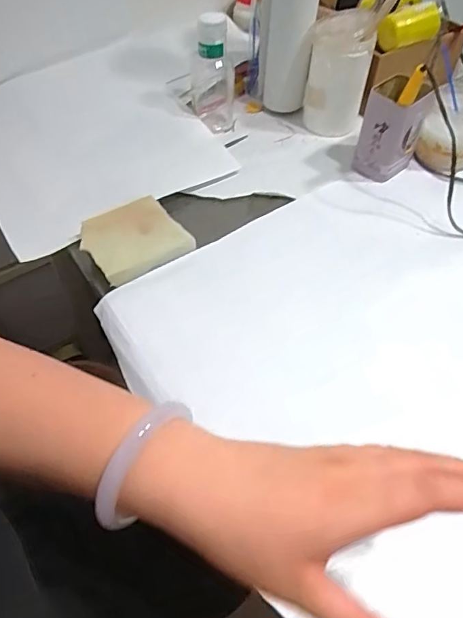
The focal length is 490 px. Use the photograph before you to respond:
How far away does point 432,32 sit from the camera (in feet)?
2.365

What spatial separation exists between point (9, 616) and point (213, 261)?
1.411ft

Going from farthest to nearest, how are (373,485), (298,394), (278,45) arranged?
1. (278,45)
2. (298,394)
3. (373,485)

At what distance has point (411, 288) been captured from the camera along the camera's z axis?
1.903ft

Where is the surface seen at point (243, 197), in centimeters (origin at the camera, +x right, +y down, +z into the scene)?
(1.6, -15.2, 66.1)

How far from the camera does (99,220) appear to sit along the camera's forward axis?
59.0 cm

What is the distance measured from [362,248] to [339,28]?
31.7cm

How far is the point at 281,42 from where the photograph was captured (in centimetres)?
70.8

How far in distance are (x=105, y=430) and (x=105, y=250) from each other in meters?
0.305

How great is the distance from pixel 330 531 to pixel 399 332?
0.352 m

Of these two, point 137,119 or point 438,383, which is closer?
point 438,383

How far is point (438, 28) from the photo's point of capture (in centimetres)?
71.9

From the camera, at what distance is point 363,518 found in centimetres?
25.3

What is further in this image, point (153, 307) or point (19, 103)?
point (19, 103)

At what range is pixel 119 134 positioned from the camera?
0.822m

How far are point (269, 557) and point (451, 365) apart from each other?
348mm

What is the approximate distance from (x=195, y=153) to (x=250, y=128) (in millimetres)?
96

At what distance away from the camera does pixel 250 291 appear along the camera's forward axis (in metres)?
0.602

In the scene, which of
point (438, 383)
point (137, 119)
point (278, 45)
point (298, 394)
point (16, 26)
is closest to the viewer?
point (438, 383)

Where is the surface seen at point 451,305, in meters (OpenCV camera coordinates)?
(0.246, -0.004, 0.564)

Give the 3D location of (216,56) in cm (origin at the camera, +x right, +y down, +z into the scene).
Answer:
(-2.1, -35.2, 66.8)

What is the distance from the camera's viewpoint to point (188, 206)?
66.7 cm

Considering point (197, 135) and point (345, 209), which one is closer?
point (345, 209)
